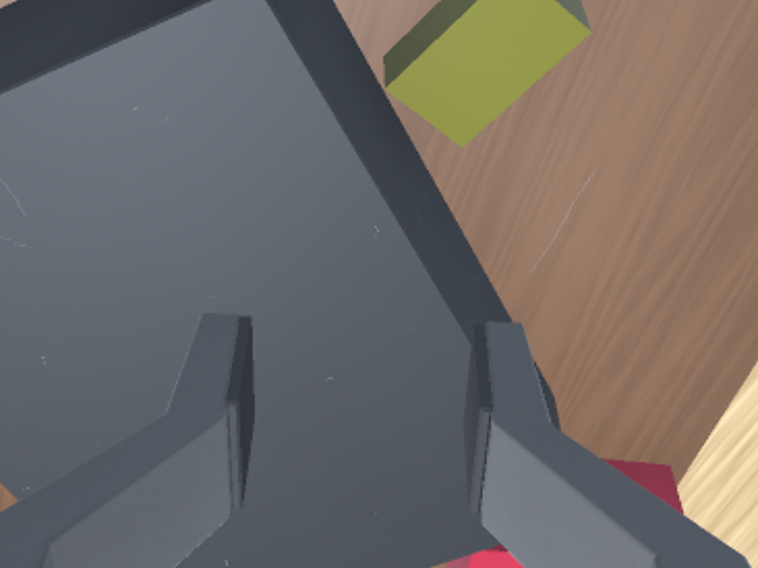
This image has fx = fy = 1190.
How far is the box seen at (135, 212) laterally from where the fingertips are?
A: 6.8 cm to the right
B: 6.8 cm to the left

B

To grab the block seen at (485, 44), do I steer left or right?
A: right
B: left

A

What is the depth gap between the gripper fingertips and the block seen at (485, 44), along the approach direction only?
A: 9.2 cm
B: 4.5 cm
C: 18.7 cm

C

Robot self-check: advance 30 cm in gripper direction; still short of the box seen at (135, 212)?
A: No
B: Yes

A

